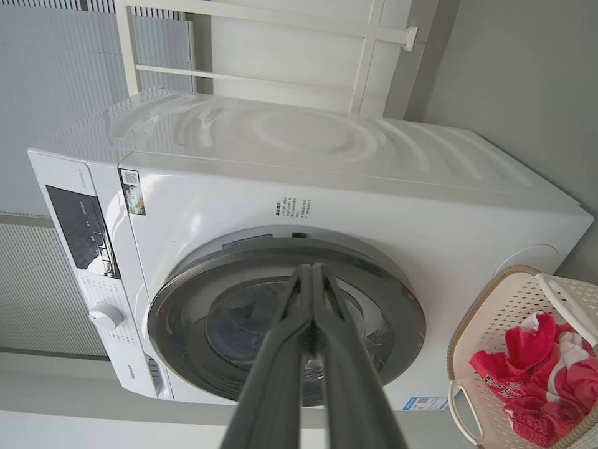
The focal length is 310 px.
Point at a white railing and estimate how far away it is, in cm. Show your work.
Location: (368, 30)
Endpoints: (123, 57), (371, 57)
Size in pixels = 371 − 123 = 248 px
Real size ≈ 87.6 cm
Depth = focal length × real size / size in pixels = 310 × 87.6 / 248 = 109.5 cm
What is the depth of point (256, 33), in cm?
112.6
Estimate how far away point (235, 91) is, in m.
1.231
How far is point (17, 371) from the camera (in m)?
1.900
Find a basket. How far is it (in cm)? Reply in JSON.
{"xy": [523, 292], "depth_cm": 47.2}
